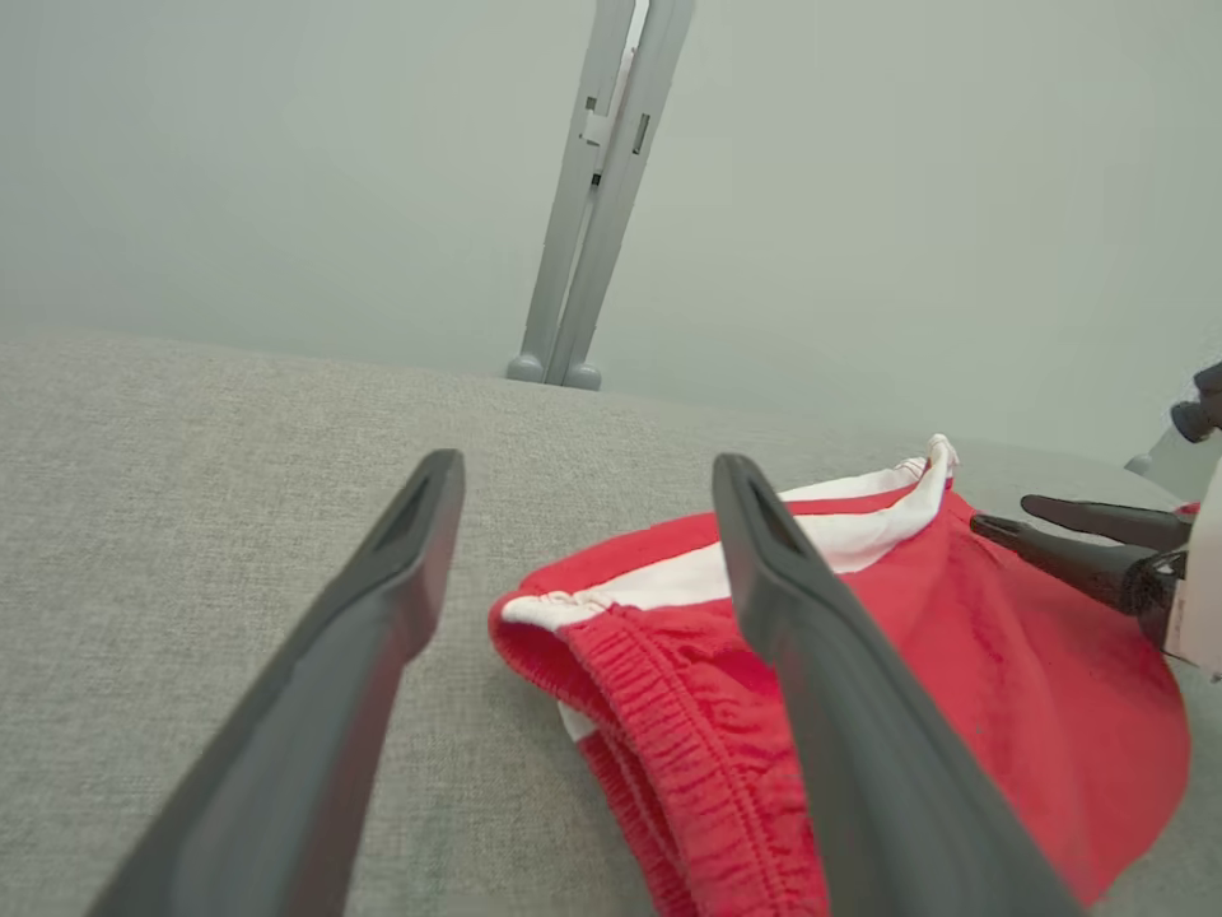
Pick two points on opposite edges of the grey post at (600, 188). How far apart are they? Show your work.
Physical size ≈ 7.8 cm
Edge pixels: (559, 179), (635, 197)
Apparent size = √((635 - 559)² + (197 - 179)²) = 78 px
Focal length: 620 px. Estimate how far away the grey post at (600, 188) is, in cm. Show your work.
Distance = focal length · physical size / apparent size = 620 · 7.8 / 78 = 62.0 cm
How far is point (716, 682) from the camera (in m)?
0.15
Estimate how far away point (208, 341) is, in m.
0.62
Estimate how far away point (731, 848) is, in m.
0.12
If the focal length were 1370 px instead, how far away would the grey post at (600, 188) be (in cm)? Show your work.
Distance = focal length · physical size / apparent size = 1370 · 7.8 / 78 = 137.0 cm
